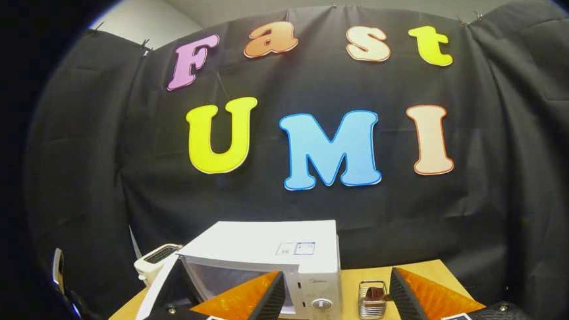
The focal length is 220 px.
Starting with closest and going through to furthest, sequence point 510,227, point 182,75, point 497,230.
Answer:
point 510,227 < point 497,230 < point 182,75

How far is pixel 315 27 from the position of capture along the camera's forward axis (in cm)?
73.7

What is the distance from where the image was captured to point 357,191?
69.7 cm

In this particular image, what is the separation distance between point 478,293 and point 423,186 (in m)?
0.679

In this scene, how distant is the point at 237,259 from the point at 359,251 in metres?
0.492

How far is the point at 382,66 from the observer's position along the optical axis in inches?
27.01

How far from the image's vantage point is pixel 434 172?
0.627m

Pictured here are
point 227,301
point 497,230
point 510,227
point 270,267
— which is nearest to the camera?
point 227,301

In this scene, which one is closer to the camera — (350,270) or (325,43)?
(350,270)

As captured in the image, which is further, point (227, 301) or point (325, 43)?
point (325, 43)

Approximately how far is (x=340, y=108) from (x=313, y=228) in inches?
18.56

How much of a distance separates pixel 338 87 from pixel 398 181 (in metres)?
0.449

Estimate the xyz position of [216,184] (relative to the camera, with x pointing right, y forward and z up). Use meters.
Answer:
(-0.270, 0.791, -0.100)

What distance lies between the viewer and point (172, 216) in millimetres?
816

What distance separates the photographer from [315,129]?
73.1cm

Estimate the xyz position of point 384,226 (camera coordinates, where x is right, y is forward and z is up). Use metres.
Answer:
(0.356, 0.665, -0.274)

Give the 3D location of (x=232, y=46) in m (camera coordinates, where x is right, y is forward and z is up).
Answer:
(-0.269, 0.800, 0.577)

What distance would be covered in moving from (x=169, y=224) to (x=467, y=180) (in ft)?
4.216

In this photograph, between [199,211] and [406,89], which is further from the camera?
[199,211]

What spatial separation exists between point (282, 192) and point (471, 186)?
74.8 cm

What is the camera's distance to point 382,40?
27.14 inches

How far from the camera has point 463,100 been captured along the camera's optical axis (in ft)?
1.958

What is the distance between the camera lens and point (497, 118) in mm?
523
